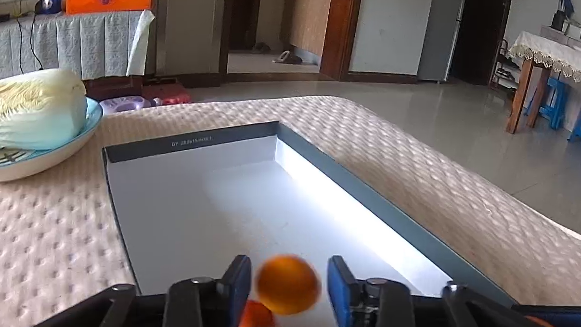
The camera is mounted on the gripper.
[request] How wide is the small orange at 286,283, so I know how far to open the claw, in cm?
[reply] It measures about 2.7 centimetres.
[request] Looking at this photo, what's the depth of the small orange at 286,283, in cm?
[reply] Maybe 14.3 centimetres.
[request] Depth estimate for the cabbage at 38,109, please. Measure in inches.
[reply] Maybe 11.1 inches.
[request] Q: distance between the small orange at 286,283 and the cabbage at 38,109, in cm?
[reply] About 29.9 centimetres.
